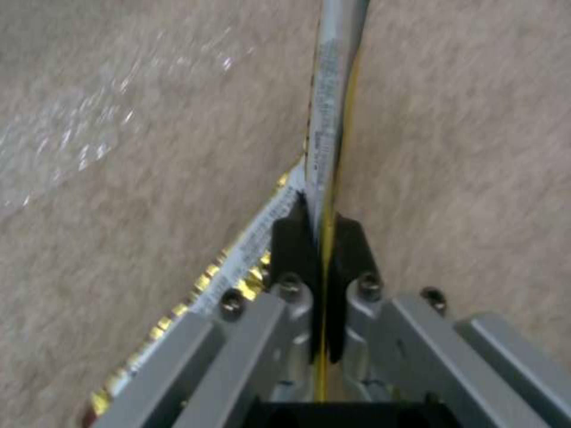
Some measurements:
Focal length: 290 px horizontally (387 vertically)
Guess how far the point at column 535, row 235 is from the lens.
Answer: Roughly 13.6 cm.
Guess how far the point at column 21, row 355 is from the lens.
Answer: Roughly 13.1 cm.
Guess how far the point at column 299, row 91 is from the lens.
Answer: Roughly 16.4 cm.
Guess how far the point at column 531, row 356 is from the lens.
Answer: Roughly 6.6 cm.
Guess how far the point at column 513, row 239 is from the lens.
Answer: Roughly 13.6 cm.
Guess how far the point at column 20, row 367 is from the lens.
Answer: Roughly 12.9 cm.
